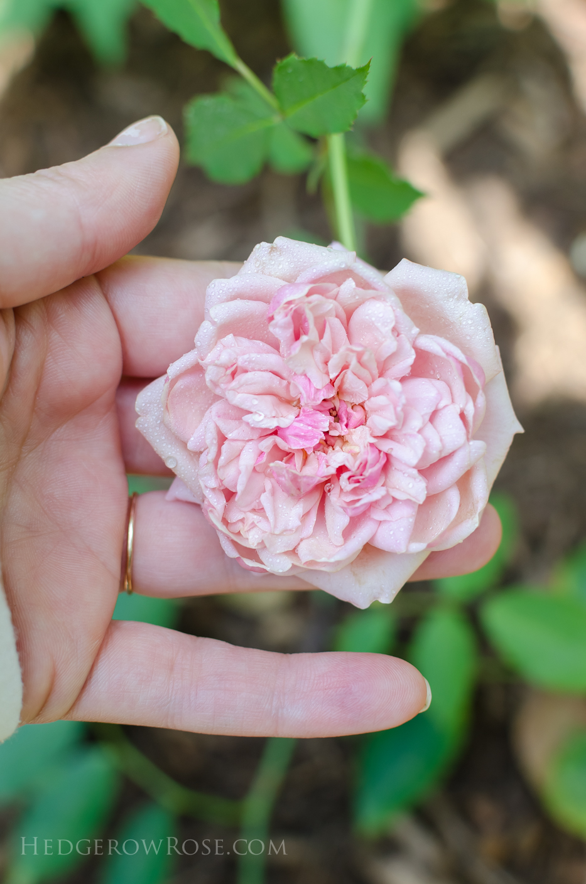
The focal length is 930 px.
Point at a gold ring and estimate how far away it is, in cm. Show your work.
Location: (129, 546)
Edge pixels: (125, 591), (134, 492)
Span in the image = √((134 − 125)² + (591 − 492)²) = 99 px
Physical span ≈ 1.8 cm
Distance from the camera = focal length × physical span ÷ span in the image = 930 × 1.8 ÷ 99 = 16.9 cm
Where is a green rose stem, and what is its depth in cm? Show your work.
Location: (341, 190)
Edge pixels: (335, 133), (348, 250)
Span in the image = √((348 − 335)² + (250 − 133)²) = 118 px
Physical span ≈ 2.0 cm
Distance from the camera = focal length × physical span ÷ span in the image = 930 × 2.0 ÷ 118 = 15.8 cm
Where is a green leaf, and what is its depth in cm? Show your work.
Location: (424, 734)
Edge pixels: (373, 832), (465, 620)
Span in the image = √((465 − 373)² + (832 − 620)²) = 231 px
Physical span ≈ 5.2 cm
Distance from the camera = focal length × physical span ÷ span in the image = 930 × 5.2 ÷ 231 = 20.9 cm
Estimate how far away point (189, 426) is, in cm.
14.3
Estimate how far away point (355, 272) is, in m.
0.135
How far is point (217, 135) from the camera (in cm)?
16.1
